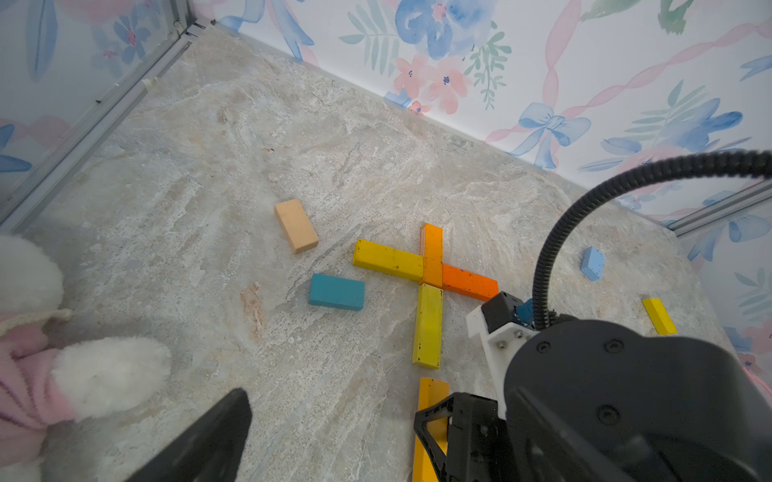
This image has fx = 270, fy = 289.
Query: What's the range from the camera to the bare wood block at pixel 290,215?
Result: About 12.3 inches.
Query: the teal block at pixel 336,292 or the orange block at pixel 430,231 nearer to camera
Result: The teal block.
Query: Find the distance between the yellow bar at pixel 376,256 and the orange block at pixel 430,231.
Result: About 3.7 inches.
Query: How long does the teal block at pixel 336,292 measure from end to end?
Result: About 2.3 inches.
